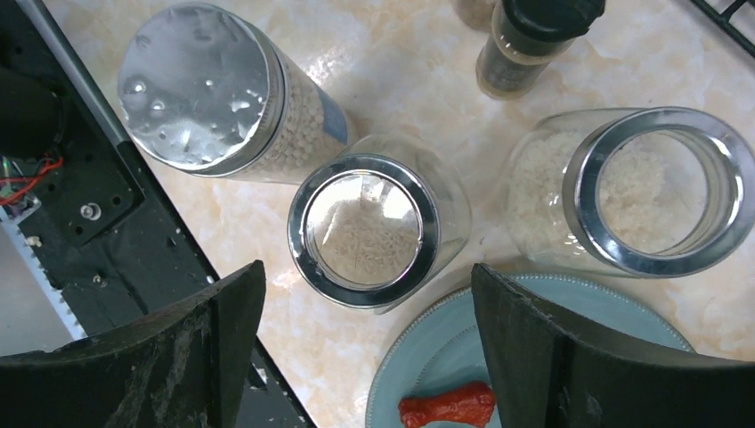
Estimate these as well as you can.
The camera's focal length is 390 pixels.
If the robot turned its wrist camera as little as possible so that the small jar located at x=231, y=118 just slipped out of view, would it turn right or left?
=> right
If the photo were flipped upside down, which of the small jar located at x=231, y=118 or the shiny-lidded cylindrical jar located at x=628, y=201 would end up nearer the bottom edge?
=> the small jar
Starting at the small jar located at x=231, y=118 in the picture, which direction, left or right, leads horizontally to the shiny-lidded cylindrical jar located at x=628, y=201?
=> right
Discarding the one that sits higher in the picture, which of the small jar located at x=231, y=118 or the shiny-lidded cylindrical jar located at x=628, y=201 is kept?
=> the shiny-lidded cylindrical jar
